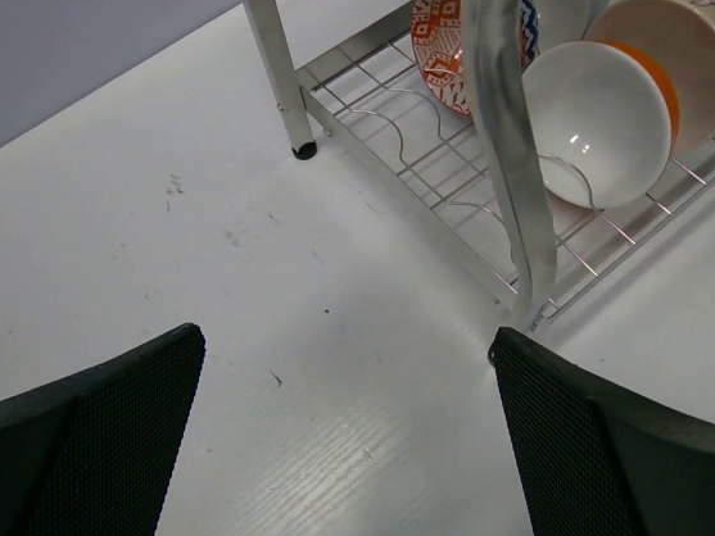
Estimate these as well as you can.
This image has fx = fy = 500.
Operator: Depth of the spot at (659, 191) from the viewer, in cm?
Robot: 41.4 cm
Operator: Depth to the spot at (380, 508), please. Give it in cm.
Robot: 33.9 cm
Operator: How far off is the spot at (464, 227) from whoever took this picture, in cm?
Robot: 42.3 cm
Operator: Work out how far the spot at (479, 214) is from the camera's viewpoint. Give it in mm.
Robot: 426 mm
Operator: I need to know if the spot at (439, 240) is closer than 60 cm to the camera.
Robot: yes
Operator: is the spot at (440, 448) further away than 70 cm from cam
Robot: no
